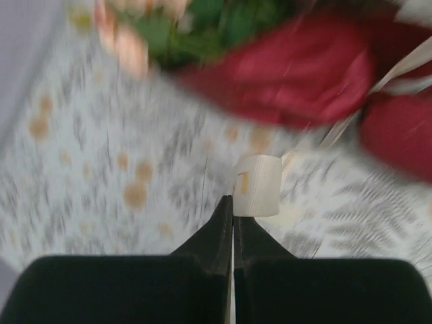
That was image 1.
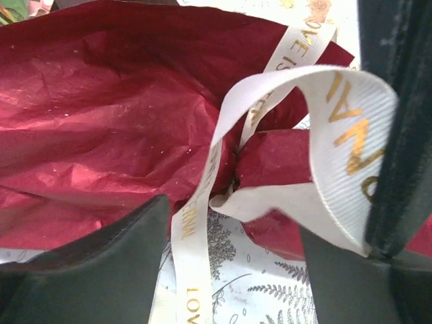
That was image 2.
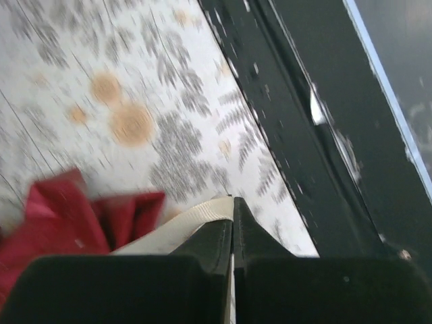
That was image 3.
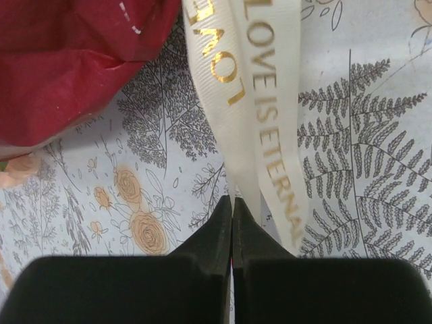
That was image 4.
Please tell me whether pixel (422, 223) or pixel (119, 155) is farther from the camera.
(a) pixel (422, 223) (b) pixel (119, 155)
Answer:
(b) pixel (119, 155)
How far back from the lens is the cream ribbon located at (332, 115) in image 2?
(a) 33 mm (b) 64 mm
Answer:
(b) 64 mm
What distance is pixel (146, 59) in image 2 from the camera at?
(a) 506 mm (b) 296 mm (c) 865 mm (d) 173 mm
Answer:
(d) 173 mm
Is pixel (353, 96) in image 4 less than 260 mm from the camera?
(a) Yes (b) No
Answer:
(a) Yes
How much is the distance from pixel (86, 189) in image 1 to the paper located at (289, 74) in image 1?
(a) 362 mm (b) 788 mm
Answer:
(a) 362 mm
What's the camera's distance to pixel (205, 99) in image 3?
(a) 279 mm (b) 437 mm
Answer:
(a) 279 mm
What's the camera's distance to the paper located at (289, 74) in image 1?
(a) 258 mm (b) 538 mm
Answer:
(a) 258 mm
